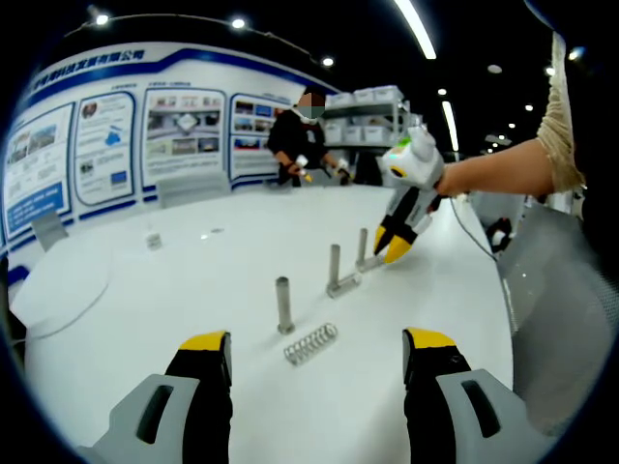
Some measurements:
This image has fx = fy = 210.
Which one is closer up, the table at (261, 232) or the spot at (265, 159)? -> table at (261, 232)
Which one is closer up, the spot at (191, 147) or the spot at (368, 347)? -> spot at (368, 347)
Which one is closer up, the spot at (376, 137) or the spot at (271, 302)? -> spot at (271, 302)
